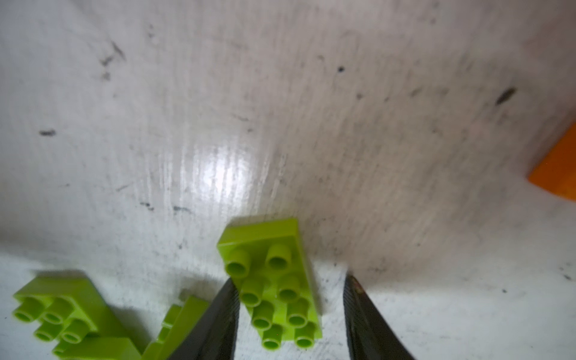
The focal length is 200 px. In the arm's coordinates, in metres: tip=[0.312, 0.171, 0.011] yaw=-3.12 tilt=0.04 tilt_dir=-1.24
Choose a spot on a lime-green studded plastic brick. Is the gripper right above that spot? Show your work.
Lime-green studded plastic brick: at (261, 249)
Spot straight below the gripper: (294, 291)
Offset right in the image ≈ -0.013 m
Offset up in the image ≈ 0.029 m
Image right, in the arm's axes = (cos(yaw), sin(yaw)) = (cos(-3.12), sin(-3.12)) = (-1.000, -0.022)
Image up, in the arm's axes = (-sin(yaw), cos(yaw)) = (0.022, -1.000)
Move = offset right * image right + offset up * image up = -0.013 * (-1.000, -0.022) + 0.029 * (0.022, -1.000) = (0.014, -0.029) m
Goal = tip + move = (0.312, 0.171) + (0.014, -0.029) = (0.326, 0.142) m
Length of the move = sqrt(0.014^2 + (-0.029)^2) = 0.032 m
Lined up (within 0.02 m)? 0.032 >= 0.02, so no
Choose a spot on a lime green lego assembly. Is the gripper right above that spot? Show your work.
Lime green lego assembly: at (64, 303)
Spot straight below the gripper: (294, 291)
Offset right in the image ≈ -0.112 m
Offset up in the image ≈ -0.009 m
Image right, in the arm's axes = (cos(yaw), sin(yaw)) = (cos(-3.12), sin(-3.12)) = (-1.000, -0.022)
Image up, in the arm's axes = (-sin(yaw), cos(yaw)) = (0.022, -1.000)
Move = offset right * image right + offset up * image up = -0.112 * (-1.000, -0.022) + (-0.009) * (0.022, -1.000) = (0.112, 0.011) m
Goal = tip + move = (0.312, 0.171) + (0.112, 0.011) = (0.424, 0.182) m
Length of the move = sqrt(0.112^2 + 0.011^2) = 0.113 m
Lined up (within 0.02 m)? 0.113 >= 0.02, so no
